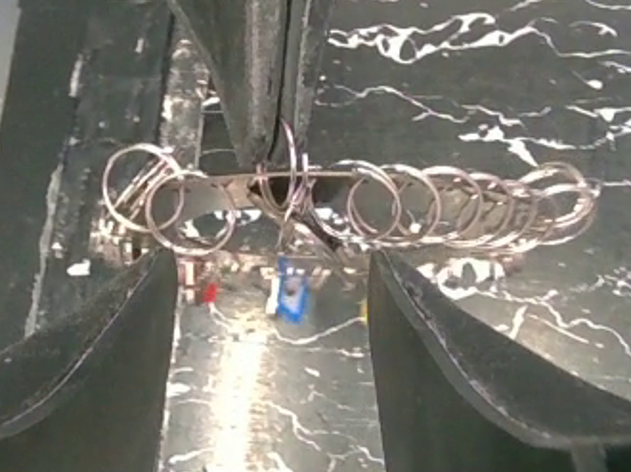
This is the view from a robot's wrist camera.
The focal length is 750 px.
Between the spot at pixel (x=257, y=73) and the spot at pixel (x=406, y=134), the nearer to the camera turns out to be the spot at pixel (x=257, y=73).
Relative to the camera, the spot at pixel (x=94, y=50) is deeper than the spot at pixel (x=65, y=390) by 17.9 inches.
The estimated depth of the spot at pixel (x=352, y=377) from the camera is 18.3 inches.
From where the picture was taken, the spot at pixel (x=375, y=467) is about 17.9 inches away.
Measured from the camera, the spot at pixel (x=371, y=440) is 18.0 inches away.
